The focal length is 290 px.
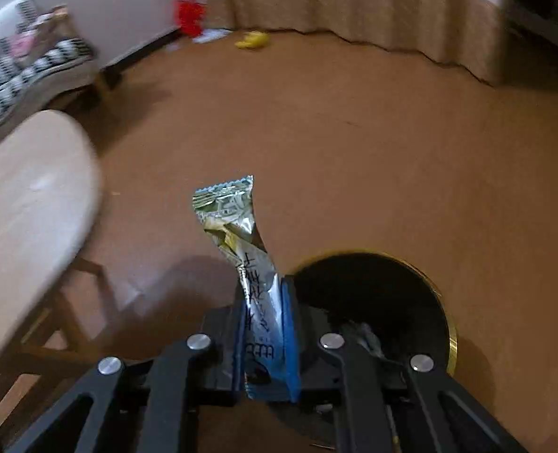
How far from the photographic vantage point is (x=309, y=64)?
47.62 inches

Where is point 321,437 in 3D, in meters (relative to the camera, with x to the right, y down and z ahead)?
(0.048, 0.225, 0.246)

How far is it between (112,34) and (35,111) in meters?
1.106

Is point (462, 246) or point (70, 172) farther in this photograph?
point (462, 246)

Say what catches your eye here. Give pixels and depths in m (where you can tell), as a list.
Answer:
- table (4, 214)
- bin (386, 294): 0.405 m
- long green-and-silver snack wrapper (230, 214): 0.132 m

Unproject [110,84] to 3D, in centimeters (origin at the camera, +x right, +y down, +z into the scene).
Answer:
(-109.1, -92.3, 148.7)

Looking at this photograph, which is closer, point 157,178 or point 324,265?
point 324,265

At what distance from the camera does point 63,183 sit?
0.240 metres

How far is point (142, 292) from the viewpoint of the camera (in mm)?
659

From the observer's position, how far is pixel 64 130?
318mm

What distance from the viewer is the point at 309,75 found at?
1.141m

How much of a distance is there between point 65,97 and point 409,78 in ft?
4.832

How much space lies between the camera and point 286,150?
0.871m

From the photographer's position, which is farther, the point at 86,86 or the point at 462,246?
the point at 86,86

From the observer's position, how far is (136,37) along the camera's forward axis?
1.579m

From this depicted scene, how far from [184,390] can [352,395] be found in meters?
0.042

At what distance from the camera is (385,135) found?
2.815 ft

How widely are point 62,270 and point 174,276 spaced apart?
19.98 inches
